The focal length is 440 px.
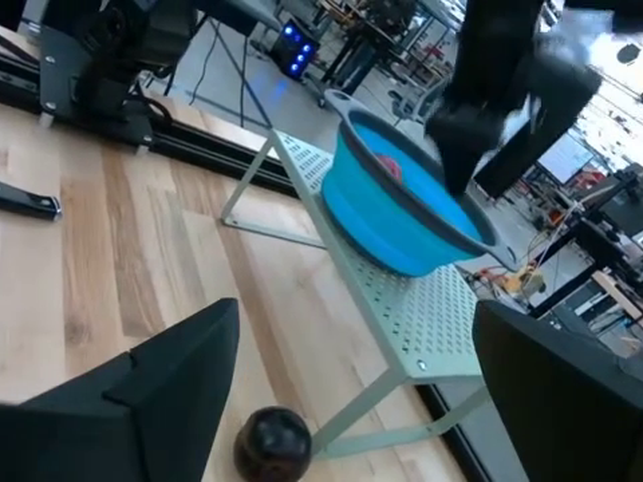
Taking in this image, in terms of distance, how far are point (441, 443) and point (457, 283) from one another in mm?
189

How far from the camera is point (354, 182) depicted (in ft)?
1.199

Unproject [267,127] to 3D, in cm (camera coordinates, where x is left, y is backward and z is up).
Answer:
(38.5, -310.1, 80.2)

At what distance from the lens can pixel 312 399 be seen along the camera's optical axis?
0.429 metres

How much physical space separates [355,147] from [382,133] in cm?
10.6

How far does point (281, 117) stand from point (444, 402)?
10.584 feet

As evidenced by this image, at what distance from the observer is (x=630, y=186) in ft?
9.191

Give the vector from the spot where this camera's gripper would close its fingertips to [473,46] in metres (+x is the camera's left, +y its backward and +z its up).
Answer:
(-0.109, -0.232, 0.171)

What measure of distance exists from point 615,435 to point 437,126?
0.292 metres

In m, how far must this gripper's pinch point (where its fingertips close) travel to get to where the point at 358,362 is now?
0.430

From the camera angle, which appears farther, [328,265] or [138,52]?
[328,265]

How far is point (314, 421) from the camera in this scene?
1.344ft

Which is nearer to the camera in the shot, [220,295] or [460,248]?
[460,248]

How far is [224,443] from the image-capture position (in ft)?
1.096

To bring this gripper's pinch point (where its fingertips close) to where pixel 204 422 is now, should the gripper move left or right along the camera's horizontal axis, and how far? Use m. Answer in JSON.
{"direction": "left", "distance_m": 0.033}

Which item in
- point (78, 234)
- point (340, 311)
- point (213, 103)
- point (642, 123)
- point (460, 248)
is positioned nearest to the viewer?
point (460, 248)

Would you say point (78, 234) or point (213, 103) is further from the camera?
point (213, 103)

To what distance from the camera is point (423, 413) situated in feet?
1.725

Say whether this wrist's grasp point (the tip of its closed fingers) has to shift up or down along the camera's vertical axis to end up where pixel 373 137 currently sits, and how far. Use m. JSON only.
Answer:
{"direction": "up", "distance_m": 0.125}

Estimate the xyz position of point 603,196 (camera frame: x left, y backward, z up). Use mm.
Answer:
(-1872, -2892, 297)

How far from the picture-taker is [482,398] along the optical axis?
1.600 ft

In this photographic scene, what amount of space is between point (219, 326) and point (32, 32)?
2.218ft

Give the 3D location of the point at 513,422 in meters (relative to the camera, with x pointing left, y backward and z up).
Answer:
(-0.039, -0.089, -0.037)

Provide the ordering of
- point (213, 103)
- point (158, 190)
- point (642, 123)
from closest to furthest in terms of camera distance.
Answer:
1. point (158, 190)
2. point (213, 103)
3. point (642, 123)

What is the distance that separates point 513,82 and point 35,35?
1.954ft

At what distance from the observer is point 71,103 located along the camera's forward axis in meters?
0.489

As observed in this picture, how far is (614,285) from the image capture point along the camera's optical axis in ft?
9.960
